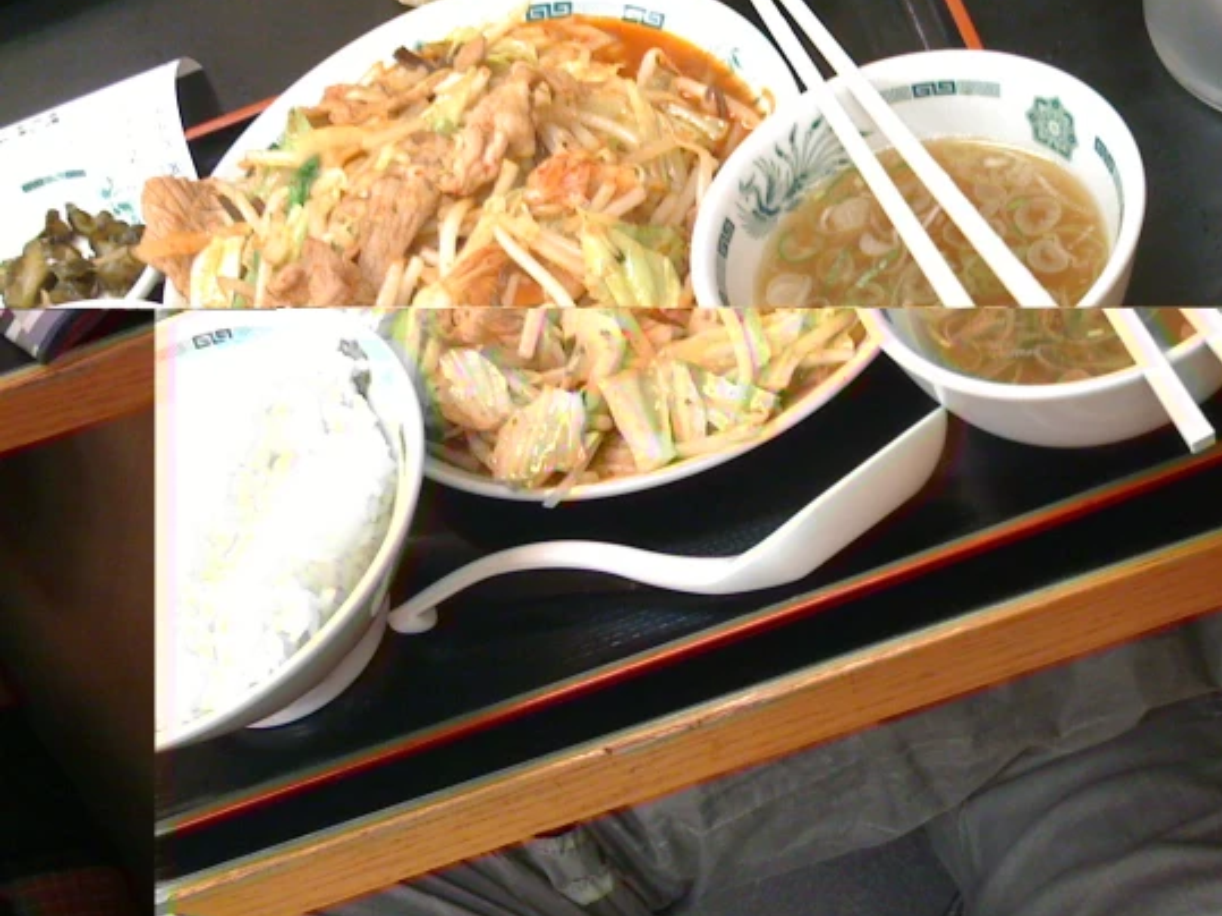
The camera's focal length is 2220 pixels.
The stir-fried vegetable dish located at x=472, y=180 — how long is it? In centimeters, please.

23.3

